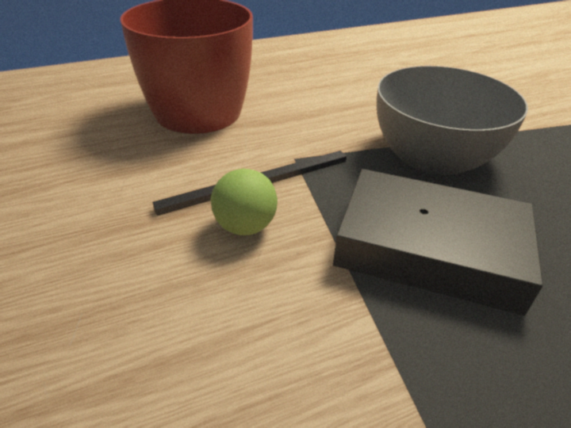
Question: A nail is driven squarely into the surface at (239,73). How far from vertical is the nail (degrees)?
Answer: roughly 83 degrees

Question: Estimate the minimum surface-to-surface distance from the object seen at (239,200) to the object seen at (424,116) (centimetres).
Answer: roughly 10.6 cm

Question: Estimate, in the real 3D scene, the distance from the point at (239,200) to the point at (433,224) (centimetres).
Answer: roughly 11.7 cm

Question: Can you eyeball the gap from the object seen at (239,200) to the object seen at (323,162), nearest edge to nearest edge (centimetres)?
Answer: roughly 1.8 cm

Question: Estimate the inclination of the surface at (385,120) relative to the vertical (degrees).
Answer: roughly 10 degrees

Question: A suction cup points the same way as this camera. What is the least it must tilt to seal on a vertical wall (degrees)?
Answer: roughly 40 degrees

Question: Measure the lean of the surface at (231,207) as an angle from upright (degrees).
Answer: roughly 28 degrees

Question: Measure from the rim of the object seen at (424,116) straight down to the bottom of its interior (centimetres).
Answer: roughly 5.1 cm

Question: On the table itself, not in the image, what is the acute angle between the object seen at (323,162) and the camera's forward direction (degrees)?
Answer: roughly 61 degrees

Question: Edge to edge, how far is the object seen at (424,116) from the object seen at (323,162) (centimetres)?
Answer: roughly 3.3 cm

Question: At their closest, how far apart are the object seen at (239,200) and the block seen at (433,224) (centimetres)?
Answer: roughly 4.3 cm

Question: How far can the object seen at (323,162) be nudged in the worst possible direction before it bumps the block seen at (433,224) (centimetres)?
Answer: roughly 4.3 cm

